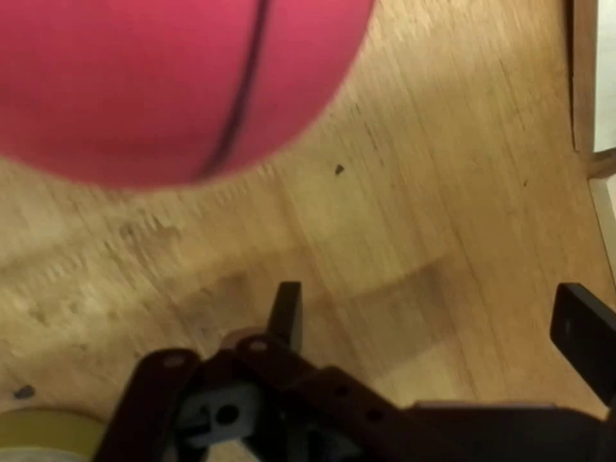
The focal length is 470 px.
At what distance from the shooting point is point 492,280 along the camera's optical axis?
0.720 ft

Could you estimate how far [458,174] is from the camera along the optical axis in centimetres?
20.6

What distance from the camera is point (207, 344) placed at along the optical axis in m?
0.19

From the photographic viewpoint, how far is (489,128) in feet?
0.68

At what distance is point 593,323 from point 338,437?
9.2 centimetres

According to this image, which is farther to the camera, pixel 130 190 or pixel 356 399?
pixel 130 190

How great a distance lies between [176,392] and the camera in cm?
9.8

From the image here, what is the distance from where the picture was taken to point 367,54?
0.19 metres

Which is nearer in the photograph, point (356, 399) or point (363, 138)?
point (356, 399)

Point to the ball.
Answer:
(140, 83)

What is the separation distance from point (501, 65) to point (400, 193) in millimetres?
73

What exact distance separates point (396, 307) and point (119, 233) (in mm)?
117

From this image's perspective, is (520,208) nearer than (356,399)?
No

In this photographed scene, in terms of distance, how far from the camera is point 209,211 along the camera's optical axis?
180mm

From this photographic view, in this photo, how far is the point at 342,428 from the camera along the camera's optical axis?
81 mm

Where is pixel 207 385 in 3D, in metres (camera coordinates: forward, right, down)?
(0.110, -0.023, 0.036)

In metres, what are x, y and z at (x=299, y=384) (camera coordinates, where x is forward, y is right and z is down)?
(0.093, -0.001, 0.030)

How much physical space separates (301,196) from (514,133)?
4.10 inches

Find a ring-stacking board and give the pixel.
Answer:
(611, 224)
